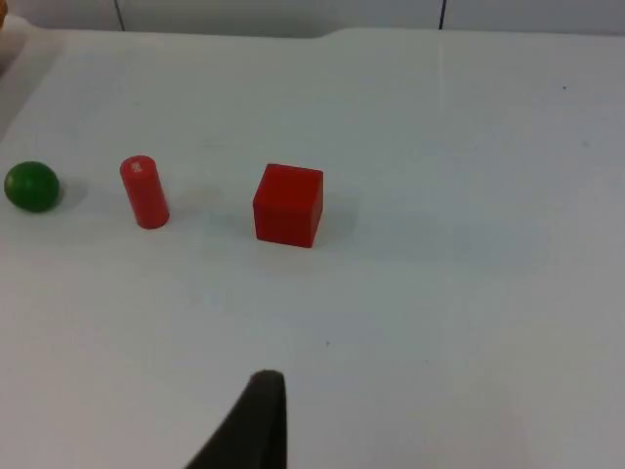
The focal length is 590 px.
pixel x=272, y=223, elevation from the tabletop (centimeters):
2.5
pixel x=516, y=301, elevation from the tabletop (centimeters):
0.0
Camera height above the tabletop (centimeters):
38.4
